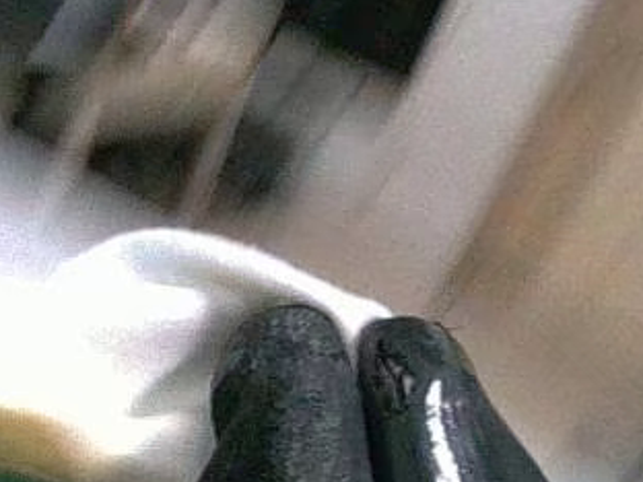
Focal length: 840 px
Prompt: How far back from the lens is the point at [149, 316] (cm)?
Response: 9.8 centimeters

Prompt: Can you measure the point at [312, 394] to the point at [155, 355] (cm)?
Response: 3.2 centimeters

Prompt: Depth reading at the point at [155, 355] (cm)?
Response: 9.9 centimeters

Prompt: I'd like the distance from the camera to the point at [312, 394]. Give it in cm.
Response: 7.3 centimeters

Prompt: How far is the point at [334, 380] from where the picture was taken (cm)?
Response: 7.6 centimeters

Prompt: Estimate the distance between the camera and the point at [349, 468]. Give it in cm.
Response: 6.6 centimeters

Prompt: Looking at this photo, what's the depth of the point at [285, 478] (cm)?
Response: 6.2 centimeters

